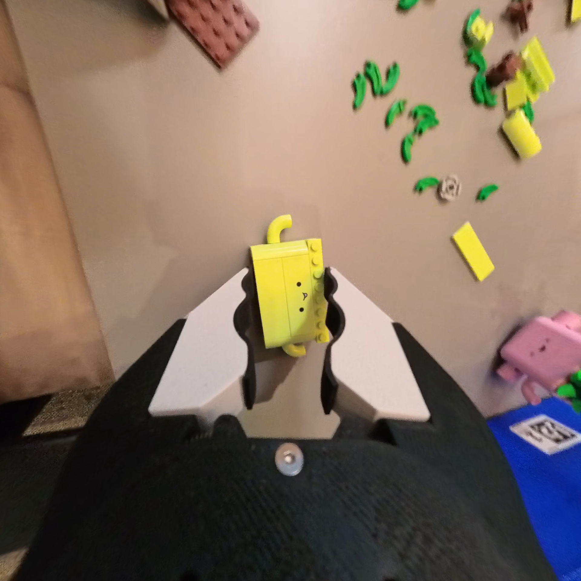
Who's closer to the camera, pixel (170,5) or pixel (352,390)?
pixel (352,390)

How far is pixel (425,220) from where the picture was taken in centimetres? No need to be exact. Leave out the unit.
18

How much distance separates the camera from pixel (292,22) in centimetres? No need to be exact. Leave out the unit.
14

